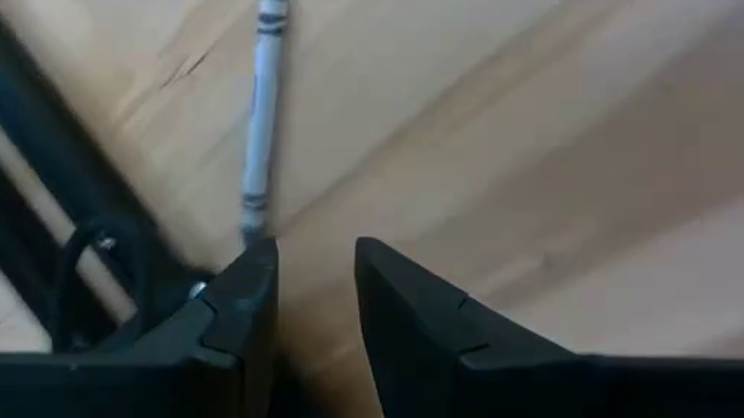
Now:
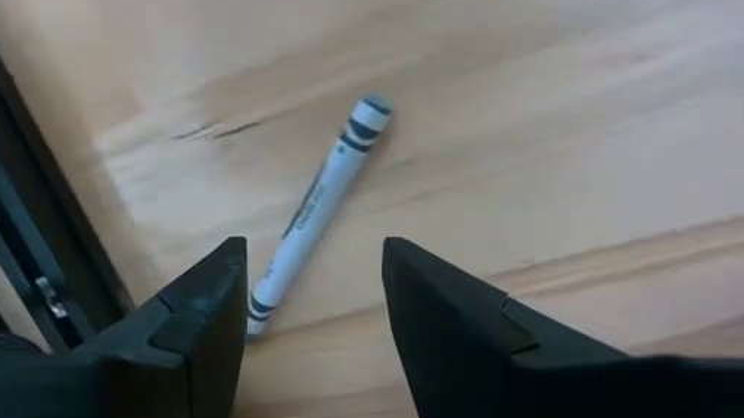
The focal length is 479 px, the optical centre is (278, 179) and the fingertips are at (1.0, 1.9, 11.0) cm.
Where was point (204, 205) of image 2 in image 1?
[195, 133]
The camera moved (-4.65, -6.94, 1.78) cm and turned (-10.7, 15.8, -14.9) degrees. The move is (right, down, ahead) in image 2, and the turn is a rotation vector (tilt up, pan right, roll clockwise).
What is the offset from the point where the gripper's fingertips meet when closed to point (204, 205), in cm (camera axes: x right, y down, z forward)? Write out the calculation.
Match in image 1: (195, 133)
Lens distortion: small
Without the rotation = (195, 133) rotated by (10.7, -15.8, 14.9) degrees = (72, -10)
Parallax in y = -10 - 205 = -215 px
Pixels from centre = -10 - 179 = -189 px
Depth = (focal length * move down - pixels from centre * move ahead) / parallax = (479 * (-6.94) - (-189) * 1.78) / (-215) = (-3324.26 - (-336.42)) / (-215) = -2987.84 / (-215) = 13.9 cm
Right of the camera = (x - centre x) * depth / focal length = (204 - 278) * 13.9 / 479 = -2.1 cm
Down from the camera = (y - centre y) * depth / focal length = (205 - 179) * 13.9 / 479 = 0.8 cm
From the fingertips = (right, down, depth) - fingertips = (-2.1, 0.8, 13.9) - (1.0, 1.9, 11.0) = (-3.1, -1.1, 2.9) cm
Is that point where the fingertips would close? no
